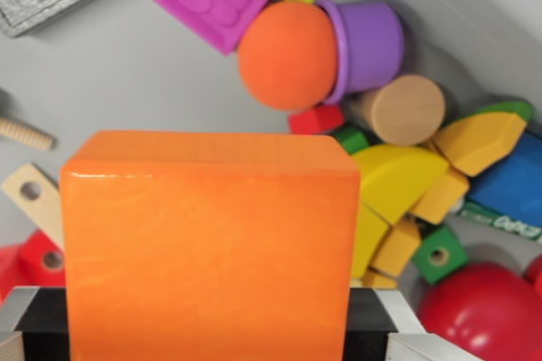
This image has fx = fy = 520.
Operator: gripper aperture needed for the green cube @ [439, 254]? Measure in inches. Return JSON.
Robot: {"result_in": 1.2}
